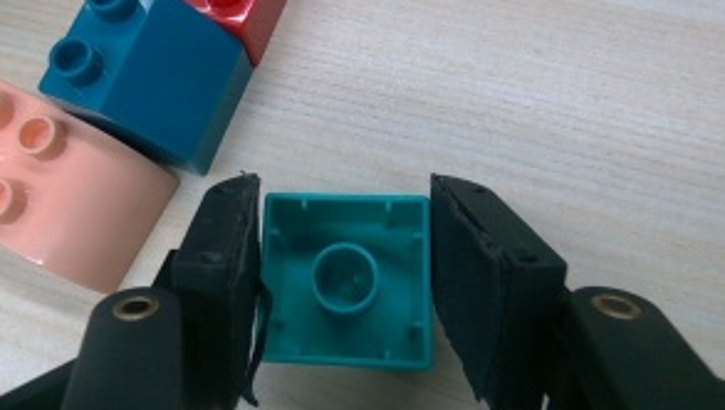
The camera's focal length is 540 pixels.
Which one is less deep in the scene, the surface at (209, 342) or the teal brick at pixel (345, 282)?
surface at (209, 342)
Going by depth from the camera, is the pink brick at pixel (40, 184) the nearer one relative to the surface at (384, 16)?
Yes
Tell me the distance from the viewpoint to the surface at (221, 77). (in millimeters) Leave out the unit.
121
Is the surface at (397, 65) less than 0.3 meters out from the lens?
Yes
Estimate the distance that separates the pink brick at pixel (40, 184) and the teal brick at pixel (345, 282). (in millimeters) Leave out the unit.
70
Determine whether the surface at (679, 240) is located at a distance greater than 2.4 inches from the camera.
Yes
